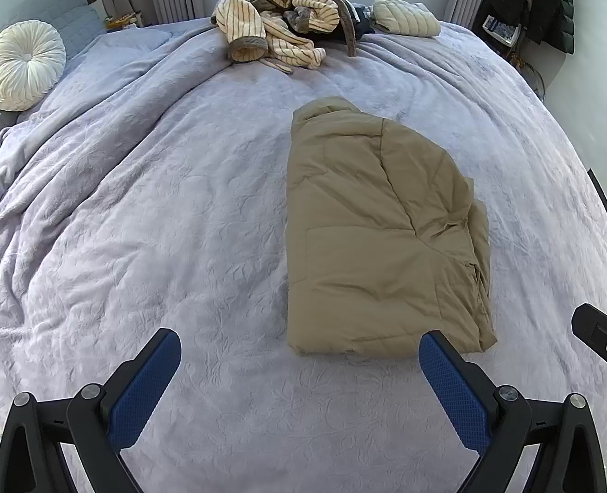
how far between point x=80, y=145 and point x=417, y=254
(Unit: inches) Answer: approx. 29.0 inches
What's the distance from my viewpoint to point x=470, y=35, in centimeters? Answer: approx. 92.8 centimeters
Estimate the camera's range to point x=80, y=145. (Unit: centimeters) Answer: approx. 50.0 centimeters
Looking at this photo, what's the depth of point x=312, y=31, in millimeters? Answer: approx. 655 millimeters
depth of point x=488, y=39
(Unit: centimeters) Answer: approx. 117.9 centimeters
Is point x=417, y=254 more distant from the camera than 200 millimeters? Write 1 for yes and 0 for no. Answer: 1
